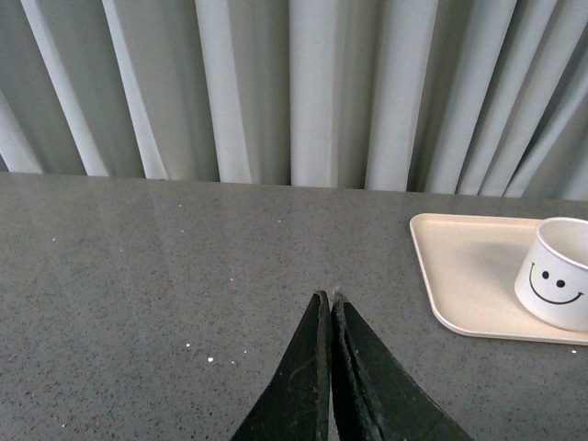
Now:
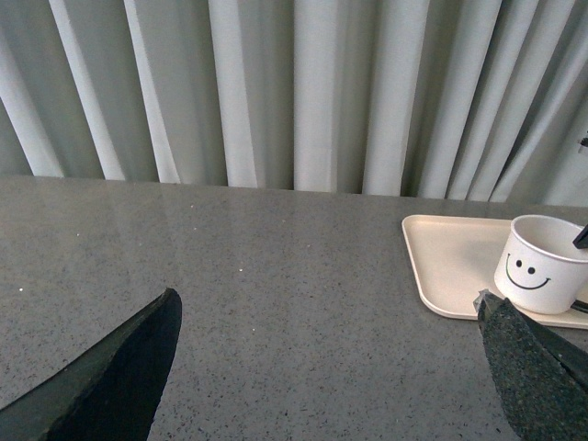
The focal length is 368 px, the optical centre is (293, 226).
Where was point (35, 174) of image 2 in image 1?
[11, 170]
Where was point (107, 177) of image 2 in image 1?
[89, 173]
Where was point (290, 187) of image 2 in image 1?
[287, 183]
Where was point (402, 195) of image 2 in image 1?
[409, 190]
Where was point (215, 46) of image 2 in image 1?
[201, 27]
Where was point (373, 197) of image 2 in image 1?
[377, 192]
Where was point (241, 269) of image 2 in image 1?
[232, 279]
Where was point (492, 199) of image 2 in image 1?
[507, 194]
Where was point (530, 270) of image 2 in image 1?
[559, 283]
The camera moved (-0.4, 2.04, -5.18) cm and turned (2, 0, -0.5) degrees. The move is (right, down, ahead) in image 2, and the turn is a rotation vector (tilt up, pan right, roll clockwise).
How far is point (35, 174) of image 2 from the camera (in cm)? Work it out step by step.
Same point in image 1: (11, 170)
Lens distortion: small
Corrected for the turn = (11, 170) rotated by (-2, 0, 0.5) degrees = (13, 181)
Disparity in x = 13 - 35 = -22 px
Pixels from centre = 13 - 293 = -280 px
Depth = (focal length × move right - pixels from centre × move ahead) / disparity = (368 × (-0.4) - (-280) × (-5.18)) / (-22) = (-147.2 - 1450.4) / (-22) = -1597.6 / (-22) = 72.6 cm
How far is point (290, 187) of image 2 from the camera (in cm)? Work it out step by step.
Same point in image 1: (287, 183)
Lens distortion: small
Corrected for the turn = (287, 183) rotated by (-2, 0, 0.5) degrees = (287, 196)
Disparity in y = 196 - 187 = 9 px, too small to triangulate
Estimated depth ≈ 73.1 cm
